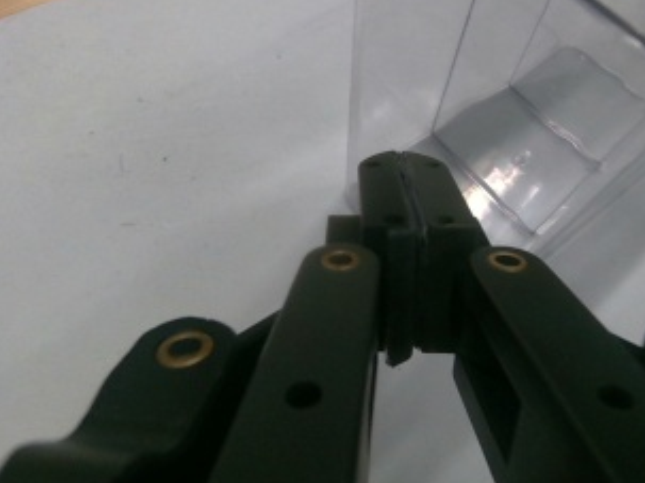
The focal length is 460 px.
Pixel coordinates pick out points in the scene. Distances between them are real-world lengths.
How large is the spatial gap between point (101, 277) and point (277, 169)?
0.206 feet

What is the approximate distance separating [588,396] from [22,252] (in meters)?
0.154

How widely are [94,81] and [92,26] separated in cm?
3.0

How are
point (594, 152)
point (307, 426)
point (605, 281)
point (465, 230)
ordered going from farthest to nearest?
point (594, 152) > point (605, 281) > point (465, 230) > point (307, 426)

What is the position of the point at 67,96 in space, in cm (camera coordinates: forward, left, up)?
(17.3, 9.0, 5.2)

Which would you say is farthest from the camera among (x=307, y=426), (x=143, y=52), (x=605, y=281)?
(x=143, y=52)

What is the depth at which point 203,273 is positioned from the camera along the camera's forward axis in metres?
0.142

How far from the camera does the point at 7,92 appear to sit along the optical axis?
6.83 inches

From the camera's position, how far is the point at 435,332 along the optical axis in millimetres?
89

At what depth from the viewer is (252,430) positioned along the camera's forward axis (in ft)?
0.166

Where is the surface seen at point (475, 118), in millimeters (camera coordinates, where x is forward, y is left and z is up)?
(167, -57, 46)

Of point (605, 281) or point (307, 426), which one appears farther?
point (605, 281)

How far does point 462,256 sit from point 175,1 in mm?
173

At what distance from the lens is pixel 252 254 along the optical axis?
0.145 metres

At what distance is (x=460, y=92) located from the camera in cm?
17.3

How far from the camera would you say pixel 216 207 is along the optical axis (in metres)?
0.152

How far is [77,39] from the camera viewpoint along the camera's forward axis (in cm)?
18.5

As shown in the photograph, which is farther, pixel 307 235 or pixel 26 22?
pixel 26 22

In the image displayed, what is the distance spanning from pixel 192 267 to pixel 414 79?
107 mm

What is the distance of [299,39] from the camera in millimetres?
185

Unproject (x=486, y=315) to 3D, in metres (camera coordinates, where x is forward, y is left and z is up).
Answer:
(0.071, -0.026, -0.012)

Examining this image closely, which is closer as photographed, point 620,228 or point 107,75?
point 620,228

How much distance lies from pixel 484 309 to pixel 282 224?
0.087m
